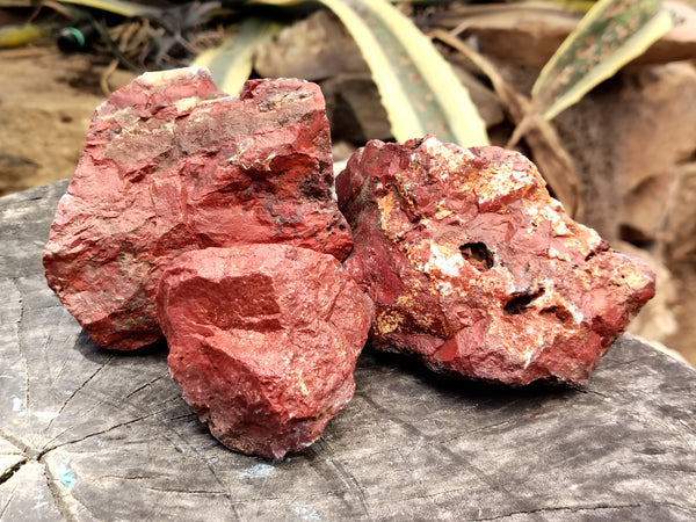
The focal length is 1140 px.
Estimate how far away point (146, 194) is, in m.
0.340
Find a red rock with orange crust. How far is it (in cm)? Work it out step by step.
Pixel: (483, 263)
Edge pixels: (336, 180), (613, 340)
Apparent span = √((613 - 336)² + (340 - 180)²) = 320 px
Real span ≈ 9.5 cm
Distance = focal length · real span / apparent span = 1140 · 9.5 / 320 = 33.8 cm
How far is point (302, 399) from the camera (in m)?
0.301
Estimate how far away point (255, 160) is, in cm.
33.1
